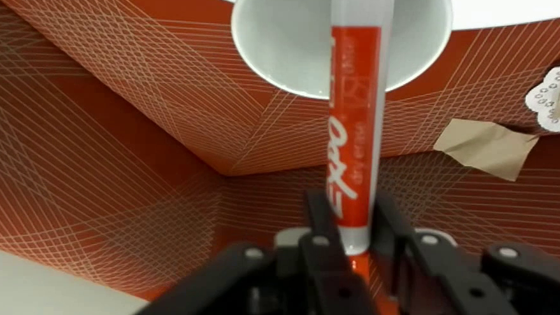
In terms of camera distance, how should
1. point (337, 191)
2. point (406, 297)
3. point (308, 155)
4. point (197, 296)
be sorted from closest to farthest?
1. point (197, 296)
2. point (406, 297)
3. point (337, 191)
4. point (308, 155)

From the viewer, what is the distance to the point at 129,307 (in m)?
1.108

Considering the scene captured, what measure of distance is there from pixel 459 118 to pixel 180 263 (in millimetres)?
686

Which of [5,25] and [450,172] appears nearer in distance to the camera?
[5,25]

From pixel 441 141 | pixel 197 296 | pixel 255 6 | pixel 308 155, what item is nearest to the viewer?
pixel 197 296

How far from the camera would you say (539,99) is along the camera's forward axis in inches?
32.13

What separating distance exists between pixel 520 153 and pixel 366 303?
0.928 metres

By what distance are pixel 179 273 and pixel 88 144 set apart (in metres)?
0.395

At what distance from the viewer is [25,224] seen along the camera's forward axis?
775 mm

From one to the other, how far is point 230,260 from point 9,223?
0.778 m

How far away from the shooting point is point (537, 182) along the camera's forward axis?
89.8 cm

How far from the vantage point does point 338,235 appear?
0.133 metres

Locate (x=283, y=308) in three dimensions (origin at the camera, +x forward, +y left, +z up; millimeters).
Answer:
(121, -1, -40)

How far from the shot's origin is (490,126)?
89.9 centimetres

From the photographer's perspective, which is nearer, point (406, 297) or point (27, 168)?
point (406, 297)

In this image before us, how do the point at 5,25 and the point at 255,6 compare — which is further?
the point at 5,25

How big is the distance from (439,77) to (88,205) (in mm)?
676

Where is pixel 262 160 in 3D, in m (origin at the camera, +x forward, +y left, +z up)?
(1.121, 0.042, -0.008)

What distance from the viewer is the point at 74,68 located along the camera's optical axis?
842 millimetres

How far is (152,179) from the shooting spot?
3.315ft

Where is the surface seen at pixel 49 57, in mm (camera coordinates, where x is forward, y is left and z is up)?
(800, 399, 173)

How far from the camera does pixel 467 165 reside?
37.82 inches

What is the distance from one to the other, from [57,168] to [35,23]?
0.809ft
